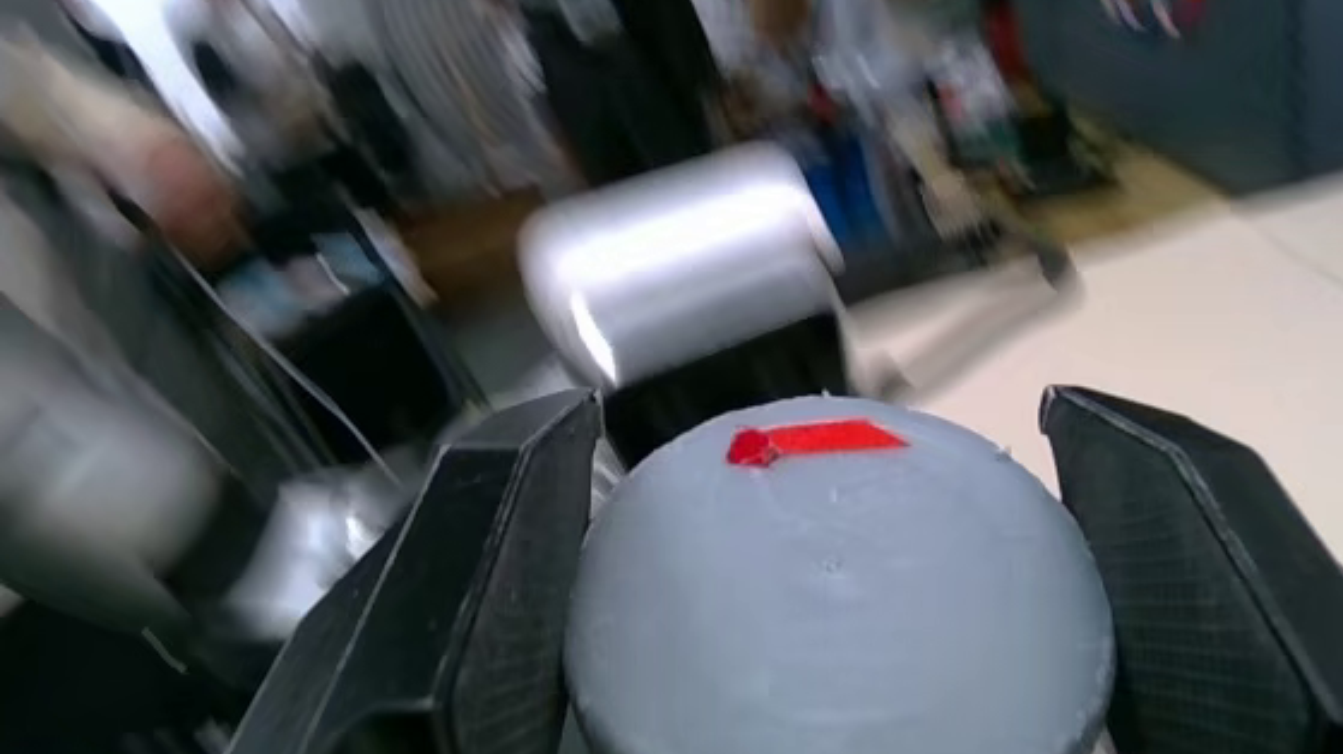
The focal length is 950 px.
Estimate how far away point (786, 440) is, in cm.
9.4
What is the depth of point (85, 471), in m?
0.283
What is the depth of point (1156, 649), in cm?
7.2
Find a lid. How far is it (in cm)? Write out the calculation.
Position in the image: (844, 618)
Edge pixels: (576, 593), (1101, 713)
Apparent size = sqrt((1101 - 576)^2 + (713 - 593)^2) = 539 px
True size: about 4.3 cm
Distance from the camera = focal length * true size / apparent size = 950 * 4.3 / 539 = 7.6 cm
